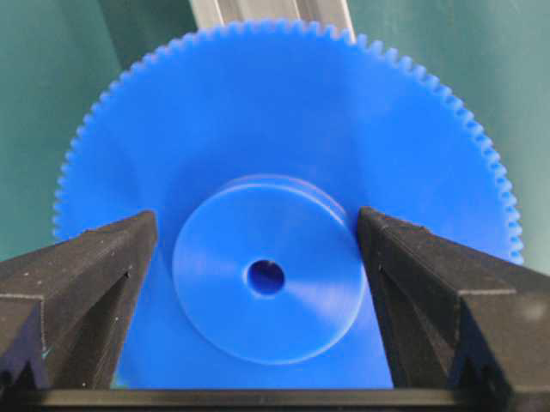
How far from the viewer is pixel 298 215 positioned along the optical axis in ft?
0.514

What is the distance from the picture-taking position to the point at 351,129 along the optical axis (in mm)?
160

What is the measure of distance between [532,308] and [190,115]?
0.109 meters

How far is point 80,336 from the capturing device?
0.129 m

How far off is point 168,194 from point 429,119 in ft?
0.267

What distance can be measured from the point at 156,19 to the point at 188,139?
98 mm

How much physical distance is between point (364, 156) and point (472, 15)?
0.095m

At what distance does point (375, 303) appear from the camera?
0.145m

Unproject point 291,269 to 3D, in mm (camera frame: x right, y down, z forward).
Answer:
(8, 20, 162)

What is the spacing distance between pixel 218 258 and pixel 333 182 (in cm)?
4.1

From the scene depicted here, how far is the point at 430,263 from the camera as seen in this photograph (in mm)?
112

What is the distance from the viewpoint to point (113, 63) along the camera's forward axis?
0.250 m

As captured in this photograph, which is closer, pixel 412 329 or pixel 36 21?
pixel 412 329

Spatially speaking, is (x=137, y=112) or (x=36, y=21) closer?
(x=137, y=112)

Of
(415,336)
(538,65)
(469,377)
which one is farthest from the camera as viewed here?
(538,65)

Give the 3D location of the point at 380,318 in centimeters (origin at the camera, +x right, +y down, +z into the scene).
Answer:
(3.0, 3.0, 14.3)

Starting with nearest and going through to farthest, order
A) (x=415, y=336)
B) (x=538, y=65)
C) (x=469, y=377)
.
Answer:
1. (x=469, y=377)
2. (x=415, y=336)
3. (x=538, y=65)

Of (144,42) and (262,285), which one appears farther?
(144,42)

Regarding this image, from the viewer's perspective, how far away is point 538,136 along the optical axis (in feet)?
0.723

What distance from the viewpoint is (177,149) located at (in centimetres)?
16.8

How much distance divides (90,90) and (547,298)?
219 mm

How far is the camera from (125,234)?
0.142 meters

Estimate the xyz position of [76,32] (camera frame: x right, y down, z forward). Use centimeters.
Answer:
(-8.5, -7.7, 24.7)
